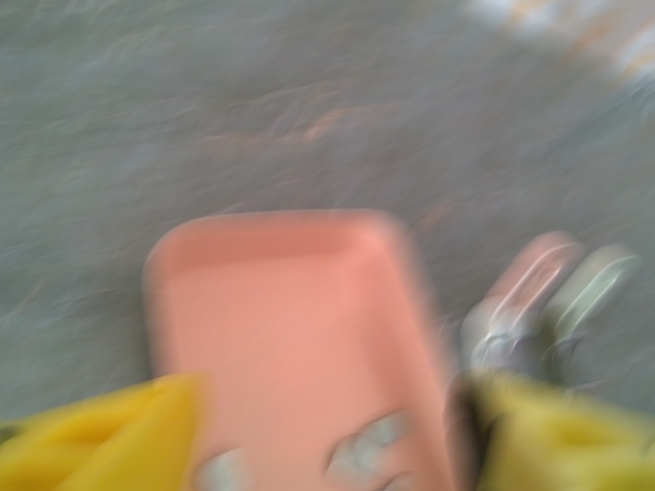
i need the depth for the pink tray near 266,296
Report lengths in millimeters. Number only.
225
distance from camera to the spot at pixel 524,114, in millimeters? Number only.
458
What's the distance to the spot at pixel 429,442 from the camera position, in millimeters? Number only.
211
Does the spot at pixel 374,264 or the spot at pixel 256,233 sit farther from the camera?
spot at pixel 374,264
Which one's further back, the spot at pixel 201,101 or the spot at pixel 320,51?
spot at pixel 320,51
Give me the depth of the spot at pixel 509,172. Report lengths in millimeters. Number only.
392
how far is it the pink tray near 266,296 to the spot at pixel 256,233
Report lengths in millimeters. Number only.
42
